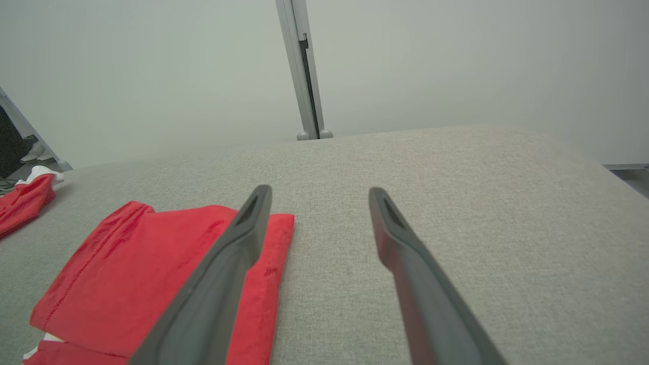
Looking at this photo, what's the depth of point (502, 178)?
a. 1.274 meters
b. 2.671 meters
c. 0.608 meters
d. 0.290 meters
d. 0.290 meters
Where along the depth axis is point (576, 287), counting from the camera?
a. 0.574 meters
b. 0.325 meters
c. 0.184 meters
c. 0.184 meters
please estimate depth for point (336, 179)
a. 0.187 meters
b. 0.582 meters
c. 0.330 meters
c. 0.330 meters
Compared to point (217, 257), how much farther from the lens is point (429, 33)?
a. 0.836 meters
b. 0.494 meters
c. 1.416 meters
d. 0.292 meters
b. 0.494 meters
